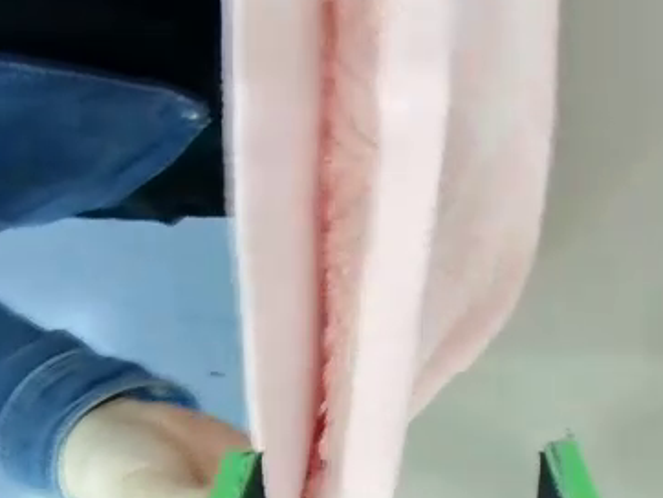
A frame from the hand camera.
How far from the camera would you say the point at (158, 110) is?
about 51.0 centimetres
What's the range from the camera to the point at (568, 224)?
about 50.2 centimetres
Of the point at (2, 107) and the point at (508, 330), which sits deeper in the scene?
the point at (508, 330)
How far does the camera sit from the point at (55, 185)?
about 47.5 centimetres
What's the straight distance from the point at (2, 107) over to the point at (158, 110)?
about 13.8 centimetres
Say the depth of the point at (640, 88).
about 46.2 centimetres
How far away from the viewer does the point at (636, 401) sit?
about 49.3 centimetres
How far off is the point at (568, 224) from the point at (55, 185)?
about 39.8 centimetres
